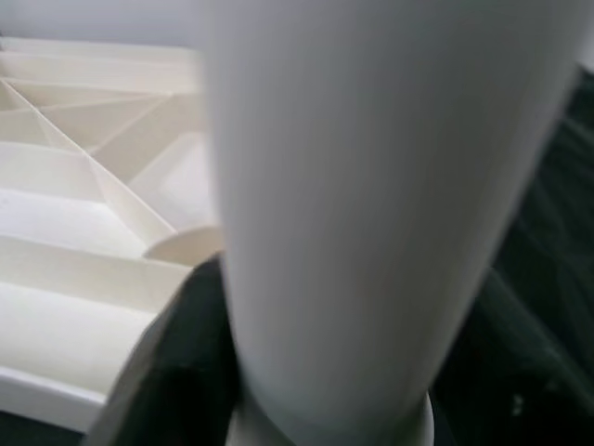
> how far the spot at pixel <297, 151> from the spot at pixel <241, 394>
(A) 7.5 centimeters (B) 13.6 centimeters (C) 4.1 centimeters (D) 2.3 centimeters
C
> So how far away from us is the spot at pixel <241, 394> in this picture?
(A) 13.2 centimeters (B) 6.3 centimeters (C) 9.1 centimeters
B
> The spot at pixel <297, 151> — depth?
(A) 10.4 centimeters (B) 44.4 centimeters (C) 5.0 centimeters (D) 21.5 centimeters
C
